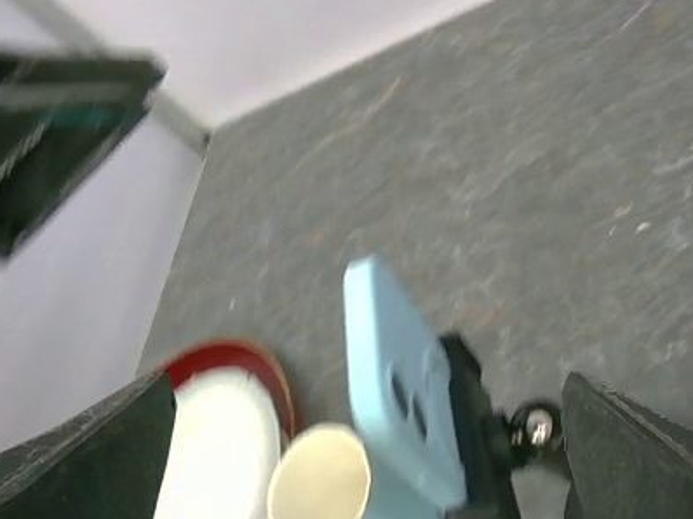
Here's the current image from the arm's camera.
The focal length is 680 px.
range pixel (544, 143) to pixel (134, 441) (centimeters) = 53.9
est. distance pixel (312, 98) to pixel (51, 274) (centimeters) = 39.6
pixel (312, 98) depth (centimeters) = 89.6
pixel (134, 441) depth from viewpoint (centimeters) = 12.7
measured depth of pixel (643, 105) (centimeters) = 55.4
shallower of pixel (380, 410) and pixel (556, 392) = pixel (380, 410)
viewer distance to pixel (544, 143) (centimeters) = 60.2
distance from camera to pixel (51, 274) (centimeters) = 85.8
